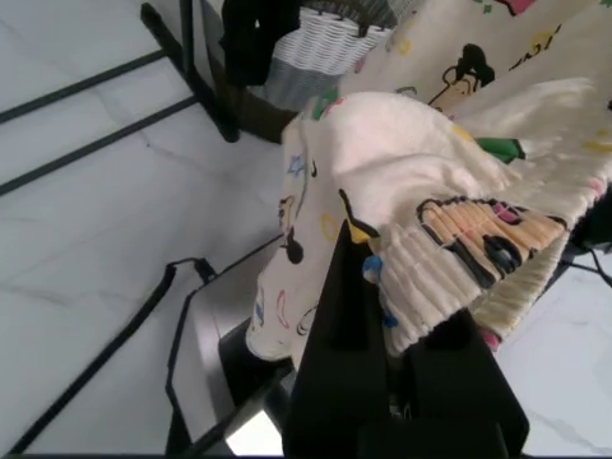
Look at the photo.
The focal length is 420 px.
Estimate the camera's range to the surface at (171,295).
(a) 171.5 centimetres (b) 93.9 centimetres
b
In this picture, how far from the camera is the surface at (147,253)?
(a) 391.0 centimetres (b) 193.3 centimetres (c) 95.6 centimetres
c
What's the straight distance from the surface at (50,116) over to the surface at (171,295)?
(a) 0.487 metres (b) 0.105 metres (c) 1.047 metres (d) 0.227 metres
a
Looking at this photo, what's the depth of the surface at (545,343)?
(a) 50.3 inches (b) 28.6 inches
a
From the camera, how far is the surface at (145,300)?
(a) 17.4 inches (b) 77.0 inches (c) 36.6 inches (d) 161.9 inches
c
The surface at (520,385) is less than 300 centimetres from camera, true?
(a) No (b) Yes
b
